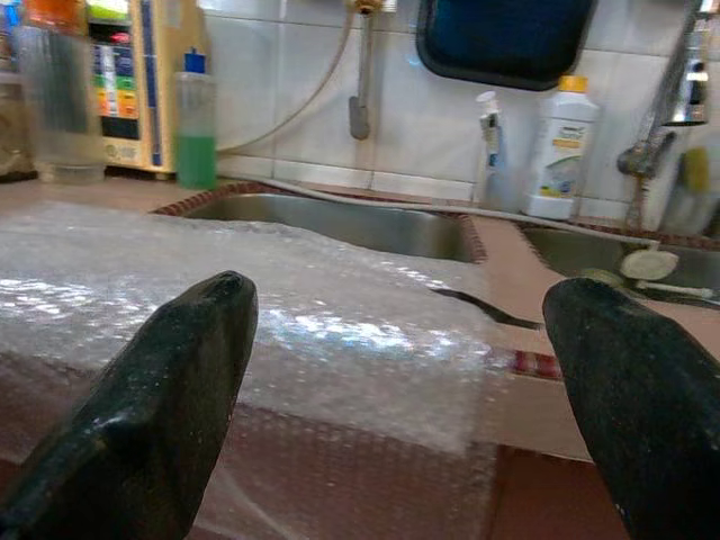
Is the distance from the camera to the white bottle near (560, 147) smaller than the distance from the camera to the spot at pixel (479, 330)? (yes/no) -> No
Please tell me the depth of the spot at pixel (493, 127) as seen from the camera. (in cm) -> About 68.4 centimetres
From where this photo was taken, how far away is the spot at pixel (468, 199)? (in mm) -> About 831 millimetres
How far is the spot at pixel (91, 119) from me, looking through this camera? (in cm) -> About 67.0 centimetres
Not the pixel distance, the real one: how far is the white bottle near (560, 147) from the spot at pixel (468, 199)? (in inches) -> About 7.1 inches
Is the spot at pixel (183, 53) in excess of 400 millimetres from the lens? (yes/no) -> Yes
